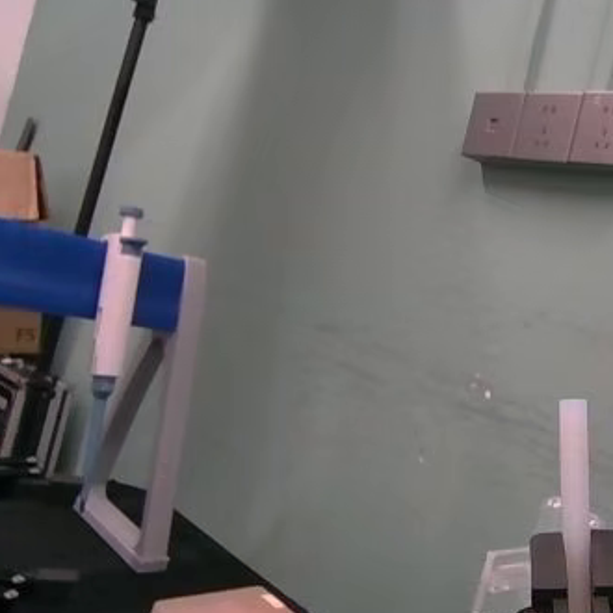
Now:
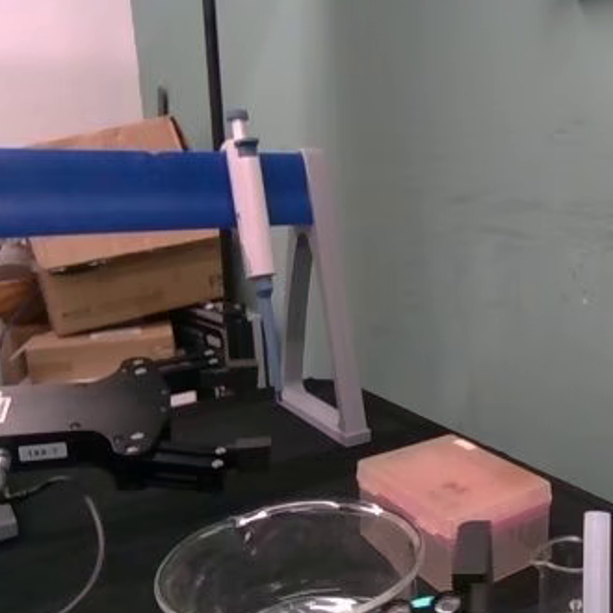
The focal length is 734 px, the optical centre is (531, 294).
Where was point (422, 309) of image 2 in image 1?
[252, 426]
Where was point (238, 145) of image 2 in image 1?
[124, 242]
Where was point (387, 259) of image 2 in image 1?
[229, 365]
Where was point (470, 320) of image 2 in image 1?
[300, 450]
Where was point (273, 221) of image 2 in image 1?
[134, 322]
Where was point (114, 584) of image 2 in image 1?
out of view
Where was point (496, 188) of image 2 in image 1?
[362, 329]
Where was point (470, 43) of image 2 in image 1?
[374, 189]
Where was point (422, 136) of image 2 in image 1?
[302, 258]
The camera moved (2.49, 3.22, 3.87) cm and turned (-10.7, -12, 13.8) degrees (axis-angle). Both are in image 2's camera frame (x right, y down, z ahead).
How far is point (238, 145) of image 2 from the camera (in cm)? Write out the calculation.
Match in image 1: (124, 242)
Lens distortion: small
Corrected for the turn = (124, 242) rotated by (10.7, 12, -13.8) degrees = (284, 188)
Disparity in x = 284 - 238 = 46 px
Pixels from centre = 284 - 531 = -247 px
Depth = (focal length * move right - pixels from centre * move ahead) / disparity = (734 * 2.49 - (-247) * 3.87) / 46 = (1827.66 - (-955.89)) / 46 = 2783.55 / 46 = 60.5 cm
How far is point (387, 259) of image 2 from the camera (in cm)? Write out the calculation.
Match in image 1: (229, 365)
Lens distortion: small
Corrected for the turn = (229, 365) rotated by (10.7, 12, -13.8) degrees = (405, 276)
Disparity in x = 405 - 387 = 18 px
Pixels from centre = 405 - 531 = -126 px
Depth = (focal length * move right - pixels from centre * move ahead) / disparity = (734 * 2.49 - (-126) * 3.87) / 18 = (1827.66 - (-487.62)) / 18 = 2315.28 / 18 = 128.6 cm
